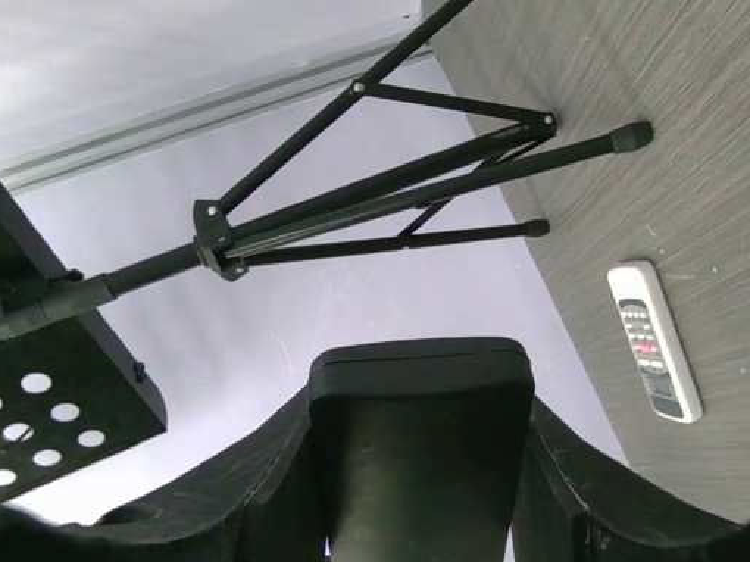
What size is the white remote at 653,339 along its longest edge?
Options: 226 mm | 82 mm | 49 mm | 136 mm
136 mm
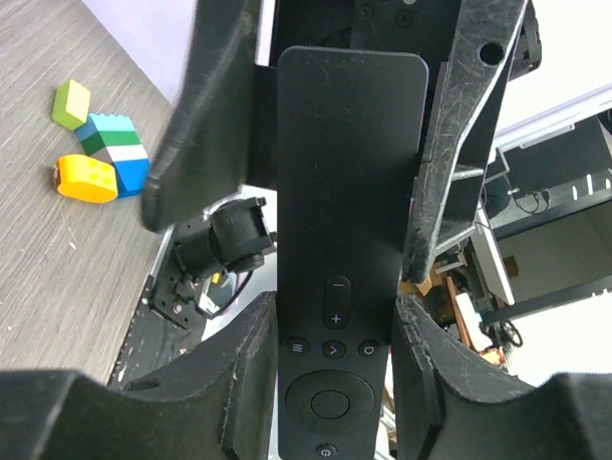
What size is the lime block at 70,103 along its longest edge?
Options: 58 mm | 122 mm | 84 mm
58 mm
